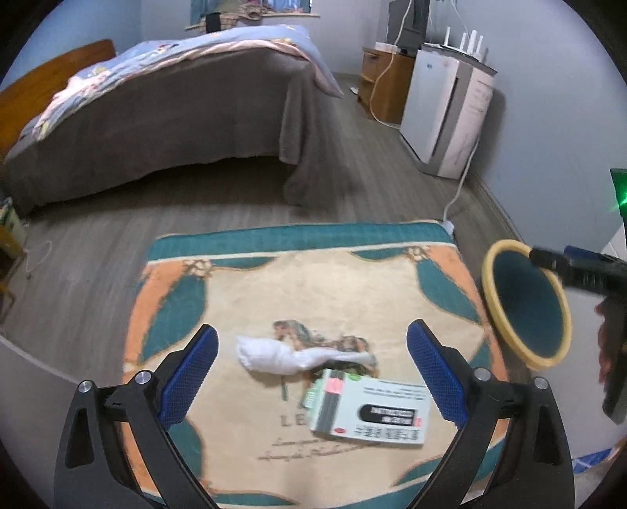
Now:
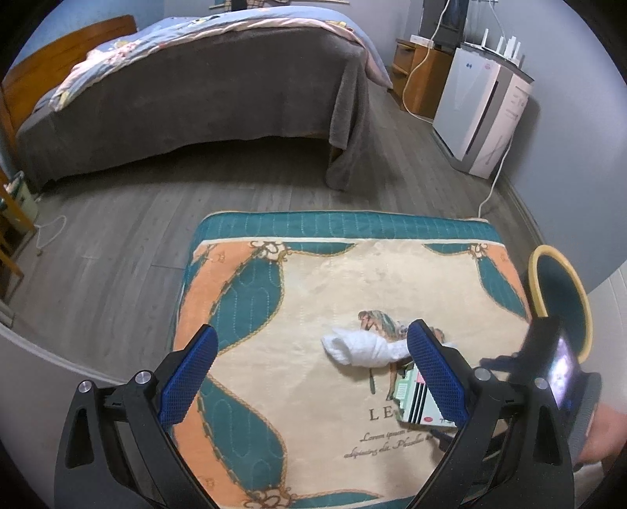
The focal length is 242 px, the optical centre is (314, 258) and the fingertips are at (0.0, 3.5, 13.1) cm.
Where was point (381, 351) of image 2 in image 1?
[284, 359]
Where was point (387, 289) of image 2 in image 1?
[304, 299]
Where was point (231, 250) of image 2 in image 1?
[167, 269]
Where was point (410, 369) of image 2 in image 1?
[321, 378]
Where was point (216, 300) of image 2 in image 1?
[154, 313]
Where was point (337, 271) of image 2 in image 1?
[256, 283]
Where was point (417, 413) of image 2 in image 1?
[326, 423]
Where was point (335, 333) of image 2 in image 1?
[239, 341]
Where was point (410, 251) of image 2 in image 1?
[333, 260]
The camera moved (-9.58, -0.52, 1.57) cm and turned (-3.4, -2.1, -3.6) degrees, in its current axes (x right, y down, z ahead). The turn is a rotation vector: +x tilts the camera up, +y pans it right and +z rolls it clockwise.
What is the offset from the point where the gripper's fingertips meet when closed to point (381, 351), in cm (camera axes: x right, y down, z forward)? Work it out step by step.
Same point in image 1: (284, 359)
Lens distortion: too large to triangulate
Estimated depth ≈ 22.5 cm
Right of the camera ≈ 6.8 cm
Down from the camera ≈ 9.4 cm
Offset = (right, down, depth) - fingertips = (6.8, 9.4, 22.5) - (0.0, 3.5, 13.1) = (6.8, 5.9, 9.4) cm
Would the fingertips close on that exact spot? no
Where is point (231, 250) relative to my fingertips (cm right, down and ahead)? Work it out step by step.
Same point in image 1: (167, 269)
Lens distortion: too large to triangulate
Estimated depth ≈ 29.6 cm
Right of the camera ≈ -10.6 cm
Down from the camera ≈ -1.1 cm
Offset = (right, down, depth) - fingertips = (-10.6, -1.1, 29.6) - (0.0, 3.5, 13.1) = (-10.6, -4.6, 16.5) cm
Would the fingertips close on that exact spot? no
